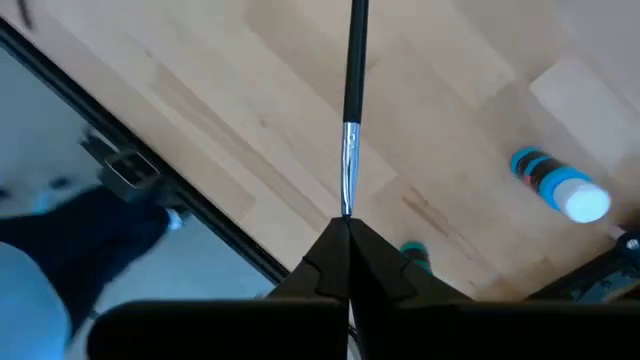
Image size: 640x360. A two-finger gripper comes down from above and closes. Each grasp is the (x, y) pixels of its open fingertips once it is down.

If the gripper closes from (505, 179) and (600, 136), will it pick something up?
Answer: No

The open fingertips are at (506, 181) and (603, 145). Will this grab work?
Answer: No

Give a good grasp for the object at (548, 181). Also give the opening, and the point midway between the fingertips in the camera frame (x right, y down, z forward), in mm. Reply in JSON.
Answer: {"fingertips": [[536, 212], [593, 160]], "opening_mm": 55, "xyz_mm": [193, 8, 252]}

